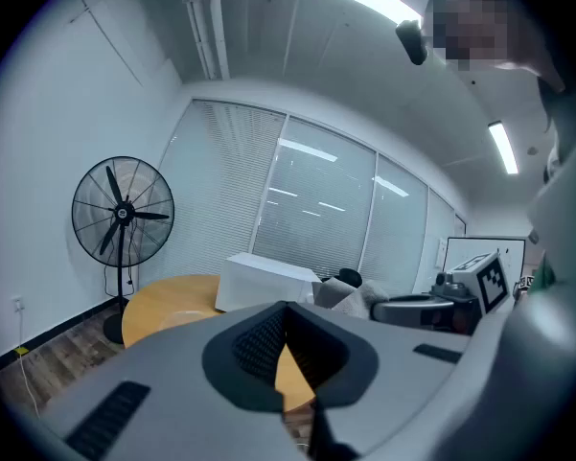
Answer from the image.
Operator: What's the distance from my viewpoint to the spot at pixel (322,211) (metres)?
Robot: 1.28 metres
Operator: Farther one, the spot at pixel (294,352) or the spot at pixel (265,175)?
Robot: The spot at pixel (265,175)
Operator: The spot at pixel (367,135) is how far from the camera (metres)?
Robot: 1.39 metres
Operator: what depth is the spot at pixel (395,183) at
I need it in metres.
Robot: 1.44 metres
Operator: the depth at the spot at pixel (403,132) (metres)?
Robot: 1.49 metres
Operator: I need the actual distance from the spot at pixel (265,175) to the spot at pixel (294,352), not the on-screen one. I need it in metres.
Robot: 1.27 metres
